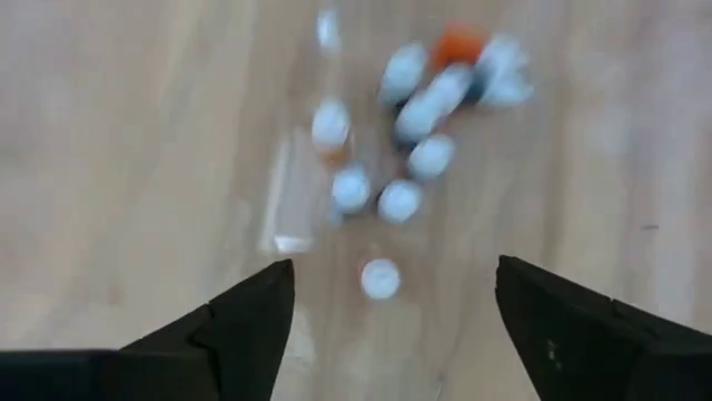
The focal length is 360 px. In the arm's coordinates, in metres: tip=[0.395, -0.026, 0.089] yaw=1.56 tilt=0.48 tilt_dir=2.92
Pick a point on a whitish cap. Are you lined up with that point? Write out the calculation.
Whitish cap: at (379, 274)
Going straight down, the gripper lands at: (361, 259)
Error right in the picture ≈ 0.005 m
Error up in the picture ≈ -0.006 m
Picture right, in the arm's axes = (cos(yaw), sin(yaw)) = (cos(1.56), sin(1.56)) = (0.011, 1.000)
Picture up, in the arm's axes = (-sin(yaw), cos(yaw)) = (-1.000, 0.011)
Move = error right * picture right + error up * picture up = 0.005 * (0.011, 1.000) + (-0.006) * (-1.000, 0.011) = (0.006, 0.005) m
Target = tip + move = (0.395, -0.026) + (0.006, 0.005) = (0.401, -0.021) m
Length of the move = sqrt(0.006^2 + 0.005^2) = 0.008 m
Lined up (within 0.02 m)? 0.008 < 0.02, so yes
